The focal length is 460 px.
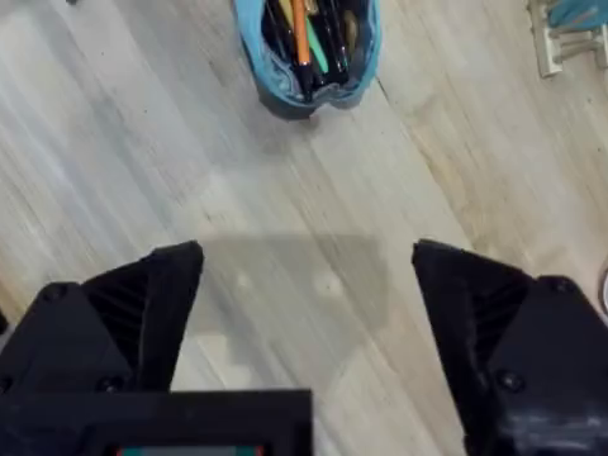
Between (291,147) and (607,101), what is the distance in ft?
1.126

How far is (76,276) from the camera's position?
419mm

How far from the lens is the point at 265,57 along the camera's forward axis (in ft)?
1.198

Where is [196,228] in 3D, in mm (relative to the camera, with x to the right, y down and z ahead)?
(-100, 1, 433)

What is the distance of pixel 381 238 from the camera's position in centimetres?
46.0

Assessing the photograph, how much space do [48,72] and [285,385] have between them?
36.1 cm

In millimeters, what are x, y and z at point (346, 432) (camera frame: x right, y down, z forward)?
(42, 203, 463)

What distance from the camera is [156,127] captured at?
1.391ft

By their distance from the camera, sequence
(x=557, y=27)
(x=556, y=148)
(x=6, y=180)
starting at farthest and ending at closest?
(x=556, y=148)
(x=557, y=27)
(x=6, y=180)

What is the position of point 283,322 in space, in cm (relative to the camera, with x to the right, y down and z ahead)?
(-2.0, 9.1, 44.9)

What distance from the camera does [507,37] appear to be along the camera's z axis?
18.56 inches

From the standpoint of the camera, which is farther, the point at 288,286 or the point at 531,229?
the point at 531,229

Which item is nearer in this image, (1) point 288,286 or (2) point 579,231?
(1) point 288,286

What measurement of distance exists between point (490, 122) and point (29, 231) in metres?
0.453

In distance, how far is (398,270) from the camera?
0.464 metres

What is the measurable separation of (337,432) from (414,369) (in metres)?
0.099

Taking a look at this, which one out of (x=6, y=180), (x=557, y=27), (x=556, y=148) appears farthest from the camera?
(x=556, y=148)

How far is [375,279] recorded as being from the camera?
0.461 m

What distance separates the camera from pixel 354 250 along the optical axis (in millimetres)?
457

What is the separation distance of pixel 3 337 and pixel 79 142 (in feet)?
0.608

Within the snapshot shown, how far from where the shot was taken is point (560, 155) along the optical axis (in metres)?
0.485

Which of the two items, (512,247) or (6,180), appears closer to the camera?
(6,180)

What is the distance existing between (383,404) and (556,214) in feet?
0.880
